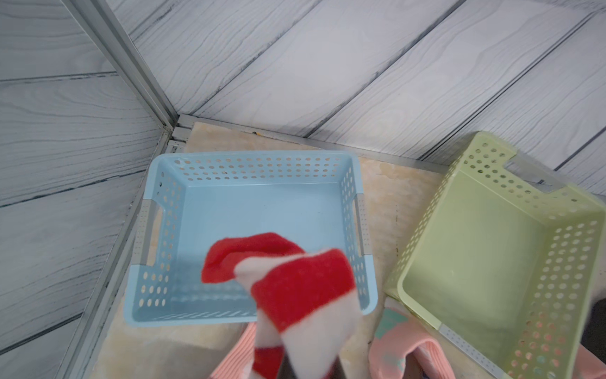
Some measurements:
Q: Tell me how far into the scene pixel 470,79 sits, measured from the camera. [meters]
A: It's roughly 0.319 m from the lens.
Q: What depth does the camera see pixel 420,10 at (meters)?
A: Roughly 0.263 m.
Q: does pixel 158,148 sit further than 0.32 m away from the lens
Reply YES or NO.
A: YES
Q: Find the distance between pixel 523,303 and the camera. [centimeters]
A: Its depth is about 36.1 cm.
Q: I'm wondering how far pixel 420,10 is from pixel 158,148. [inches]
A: Best guess: 18.7 in.
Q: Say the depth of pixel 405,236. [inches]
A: Its depth is about 15.5 in.
